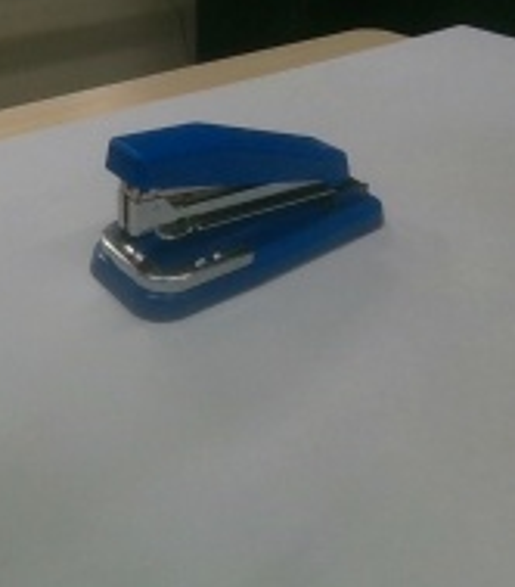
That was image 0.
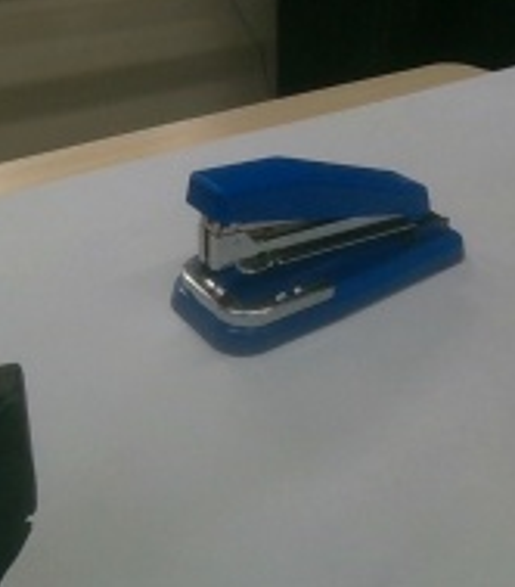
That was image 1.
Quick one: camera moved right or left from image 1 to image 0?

Right.

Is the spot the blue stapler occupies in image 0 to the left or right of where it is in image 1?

Left.

